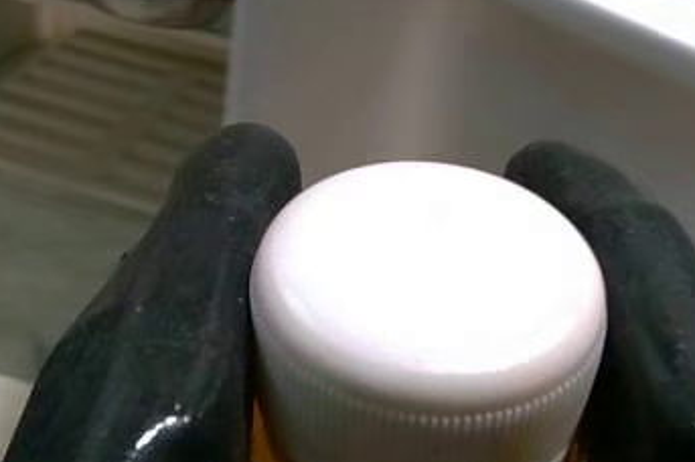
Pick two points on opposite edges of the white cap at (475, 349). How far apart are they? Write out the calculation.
Real size ≈ 2.6 cm
Opposite edges: (260, 349), (600, 349)
Apparent size = 600 - 260 = 340 px
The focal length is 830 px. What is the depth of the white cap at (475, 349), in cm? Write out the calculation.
Depth = focal length * real size / apparent size = 830 * 2.6 / 340 = 6.3 cm
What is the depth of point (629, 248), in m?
0.070
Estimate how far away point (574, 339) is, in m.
0.061
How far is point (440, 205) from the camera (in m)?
0.072
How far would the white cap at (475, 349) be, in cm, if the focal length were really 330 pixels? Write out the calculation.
Depth = focal length * real size / apparent size = 330 * 2.6 / 340 = 2.5 cm
